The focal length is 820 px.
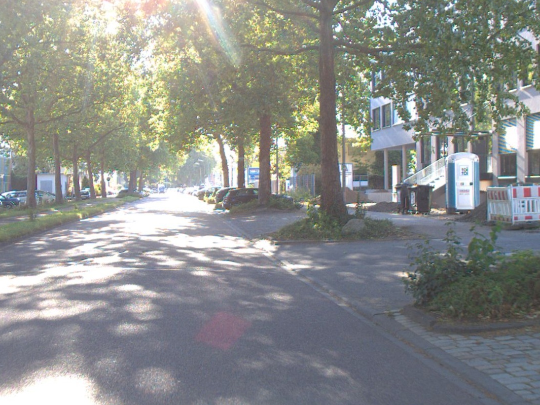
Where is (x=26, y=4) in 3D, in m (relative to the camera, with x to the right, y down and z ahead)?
(-6.71, -5.22, 22.03)

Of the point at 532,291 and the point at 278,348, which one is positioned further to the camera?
the point at 532,291

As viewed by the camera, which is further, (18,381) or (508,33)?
(508,33)

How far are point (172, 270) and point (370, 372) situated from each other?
871 cm

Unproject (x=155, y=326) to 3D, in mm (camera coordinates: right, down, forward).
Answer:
(-1265, 1312, 9014)

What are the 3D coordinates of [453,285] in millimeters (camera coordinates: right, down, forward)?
(2116, 911, 9720)

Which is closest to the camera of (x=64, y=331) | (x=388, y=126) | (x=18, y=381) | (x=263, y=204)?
(x=18, y=381)

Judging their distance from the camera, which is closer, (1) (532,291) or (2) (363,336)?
(2) (363,336)

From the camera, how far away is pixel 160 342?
8.15 metres

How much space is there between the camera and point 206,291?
489 inches

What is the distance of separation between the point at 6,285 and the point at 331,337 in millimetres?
6725

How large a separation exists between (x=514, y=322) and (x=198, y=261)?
981 centimetres

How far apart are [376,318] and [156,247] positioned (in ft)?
40.8

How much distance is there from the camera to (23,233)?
27027mm

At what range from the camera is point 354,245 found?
70.3 ft

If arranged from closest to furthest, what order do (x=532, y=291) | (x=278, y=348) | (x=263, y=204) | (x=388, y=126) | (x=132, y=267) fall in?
(x=278, y=348) → (x=532, y=291) → (x=132, y=267) → (x=263, y=204) → (x=388, y=126)

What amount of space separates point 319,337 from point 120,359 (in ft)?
7.70

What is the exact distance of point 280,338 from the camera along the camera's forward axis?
850 cm

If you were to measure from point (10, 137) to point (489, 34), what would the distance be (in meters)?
49.7

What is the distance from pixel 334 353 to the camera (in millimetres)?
7933

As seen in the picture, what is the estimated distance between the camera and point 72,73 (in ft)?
135

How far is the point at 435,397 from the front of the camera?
6.28 m

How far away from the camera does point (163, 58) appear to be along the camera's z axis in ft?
155
